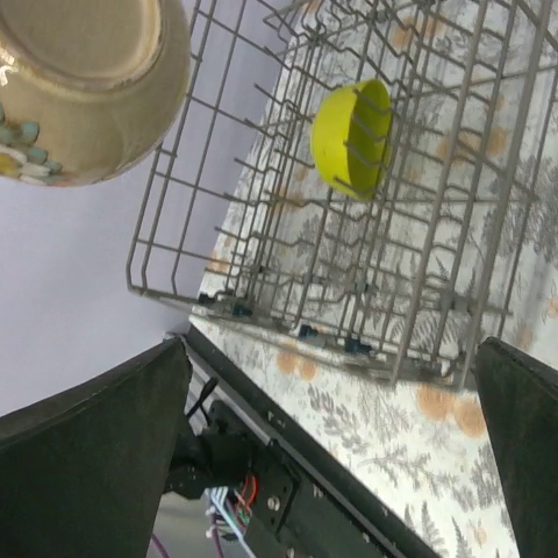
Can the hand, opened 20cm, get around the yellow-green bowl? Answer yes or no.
Yes
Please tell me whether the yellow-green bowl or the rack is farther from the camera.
The rack
